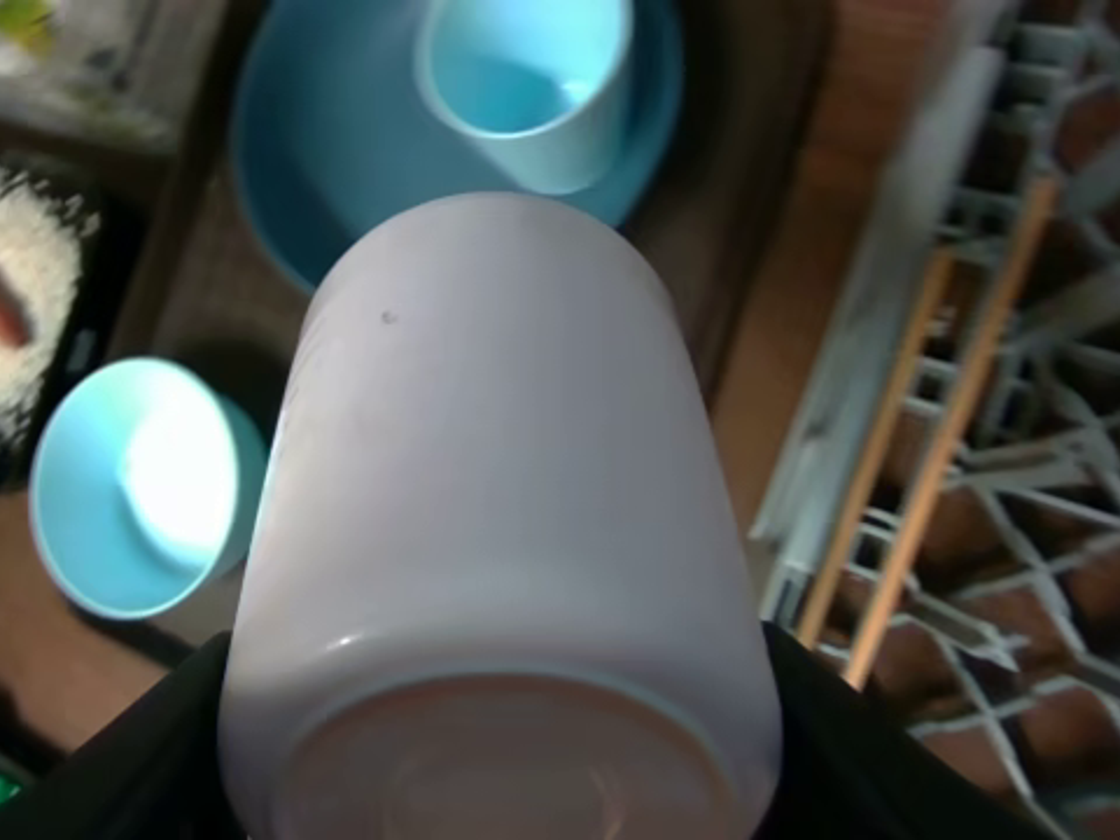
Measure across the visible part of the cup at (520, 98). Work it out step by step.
Real size: about 7.5 cm
Opposite edges: (423, 98), (626, 98)
Size in pixels = 626 - 423 = 203 px
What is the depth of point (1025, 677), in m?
0.270
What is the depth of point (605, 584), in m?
0.065
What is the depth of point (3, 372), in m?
0.446
